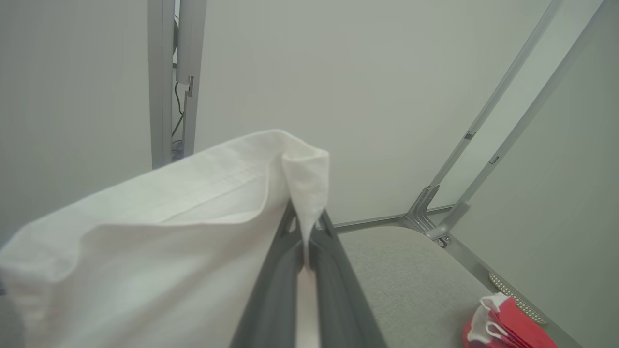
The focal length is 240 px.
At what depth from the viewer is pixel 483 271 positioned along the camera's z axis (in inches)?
36.98

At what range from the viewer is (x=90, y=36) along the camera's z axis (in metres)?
0.291

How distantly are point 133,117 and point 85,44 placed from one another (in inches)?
4.34

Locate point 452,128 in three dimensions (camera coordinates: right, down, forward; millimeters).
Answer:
(518, -201, 843)

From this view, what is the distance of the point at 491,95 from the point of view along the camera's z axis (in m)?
0.837

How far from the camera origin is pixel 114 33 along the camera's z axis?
0.302 m

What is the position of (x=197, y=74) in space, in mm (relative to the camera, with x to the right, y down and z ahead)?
(-182, -182, 388)

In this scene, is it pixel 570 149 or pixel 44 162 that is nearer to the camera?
pixel 44 162

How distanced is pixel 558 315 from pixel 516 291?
0.419 feet

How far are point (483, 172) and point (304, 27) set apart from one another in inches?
34.15

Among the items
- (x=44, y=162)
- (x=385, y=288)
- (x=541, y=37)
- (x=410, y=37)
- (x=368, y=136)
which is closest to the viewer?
(x=385, y=288)

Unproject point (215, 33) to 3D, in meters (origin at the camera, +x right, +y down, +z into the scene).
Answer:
(-0.144, -0.236, 0.365)

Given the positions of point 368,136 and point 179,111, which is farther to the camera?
point 368,136

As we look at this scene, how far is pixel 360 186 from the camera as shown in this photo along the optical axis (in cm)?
79.8

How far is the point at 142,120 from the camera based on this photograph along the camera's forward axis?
1.252ft

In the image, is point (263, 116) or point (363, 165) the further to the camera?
point (363, 165)

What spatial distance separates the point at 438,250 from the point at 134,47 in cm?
59.9

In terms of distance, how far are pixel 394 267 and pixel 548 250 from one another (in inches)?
30.65

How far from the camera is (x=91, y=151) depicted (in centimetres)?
36.9

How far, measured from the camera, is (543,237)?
757 mm

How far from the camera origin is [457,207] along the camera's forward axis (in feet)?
3.210

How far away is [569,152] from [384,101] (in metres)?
0.637

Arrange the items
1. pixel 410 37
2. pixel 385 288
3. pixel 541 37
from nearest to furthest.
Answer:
pixel 385 288 → pixel 410 37 → pixel 541 37
